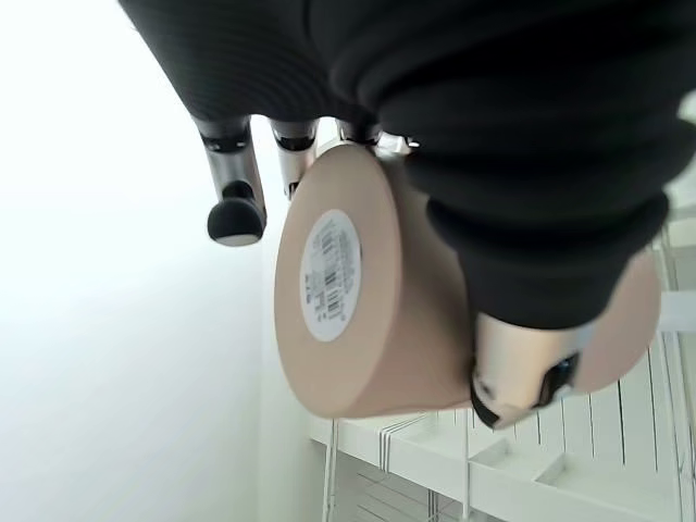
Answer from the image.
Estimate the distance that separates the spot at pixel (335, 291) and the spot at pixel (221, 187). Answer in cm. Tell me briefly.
They're about 7.7 centimetres apart.

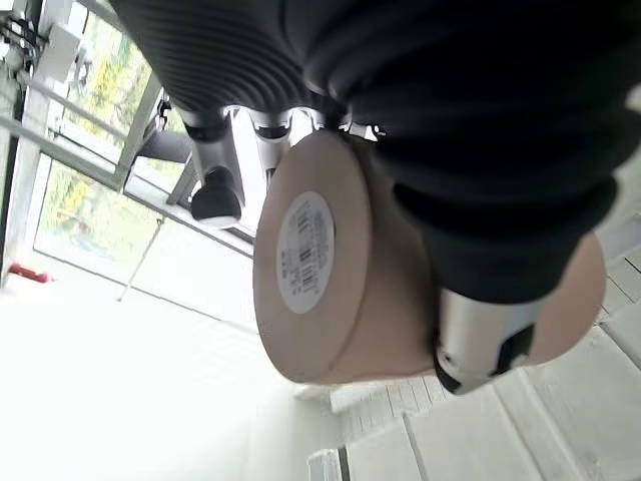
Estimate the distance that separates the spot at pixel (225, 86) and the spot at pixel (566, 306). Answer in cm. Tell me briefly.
They're about 13.4 centimetres apart.

